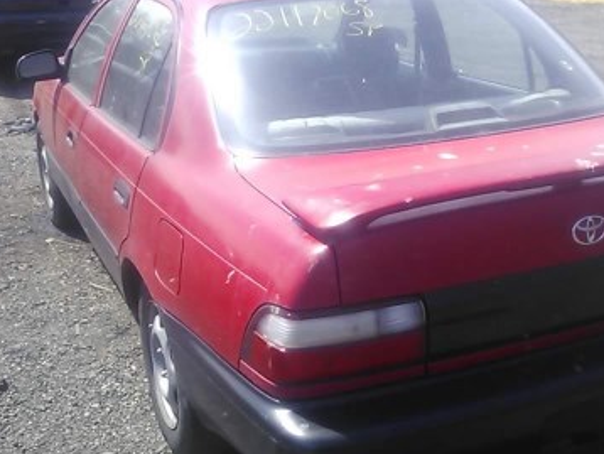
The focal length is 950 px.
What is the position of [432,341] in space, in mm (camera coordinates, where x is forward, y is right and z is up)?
(2497, 346, -304)

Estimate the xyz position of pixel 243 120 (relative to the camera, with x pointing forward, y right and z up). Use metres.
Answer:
(3.13, -0.19, 0.34)

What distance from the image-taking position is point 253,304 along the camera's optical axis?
2.53 metres

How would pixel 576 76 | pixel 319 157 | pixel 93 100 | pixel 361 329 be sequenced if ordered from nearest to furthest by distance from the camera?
1. pixel 361 329
2. pixel 319 157
3. pixel 576 76
4. pixel 93 100

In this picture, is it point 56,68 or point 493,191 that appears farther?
point 56,68

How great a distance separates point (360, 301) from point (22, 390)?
6.87 feet

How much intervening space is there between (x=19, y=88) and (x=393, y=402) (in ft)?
27.1

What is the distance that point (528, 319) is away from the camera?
2.58 m

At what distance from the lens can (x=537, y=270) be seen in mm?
2552

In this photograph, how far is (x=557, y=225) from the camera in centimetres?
255

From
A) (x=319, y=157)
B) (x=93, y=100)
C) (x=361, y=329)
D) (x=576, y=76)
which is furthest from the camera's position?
(x=93, y=100)

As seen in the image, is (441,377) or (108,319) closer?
(441,377)

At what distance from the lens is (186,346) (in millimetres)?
2927

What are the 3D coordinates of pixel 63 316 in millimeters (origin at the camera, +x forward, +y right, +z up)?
(4676, -1134, -430)

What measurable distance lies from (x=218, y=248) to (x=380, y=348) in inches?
22.8

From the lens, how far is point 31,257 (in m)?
5.42

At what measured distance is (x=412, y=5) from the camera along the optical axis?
3782 mm

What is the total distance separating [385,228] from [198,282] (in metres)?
0.69

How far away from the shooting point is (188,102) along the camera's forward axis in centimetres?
325

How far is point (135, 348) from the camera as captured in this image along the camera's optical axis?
4325 millimetres

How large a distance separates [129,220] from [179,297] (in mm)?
682

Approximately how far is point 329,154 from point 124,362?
1.67m
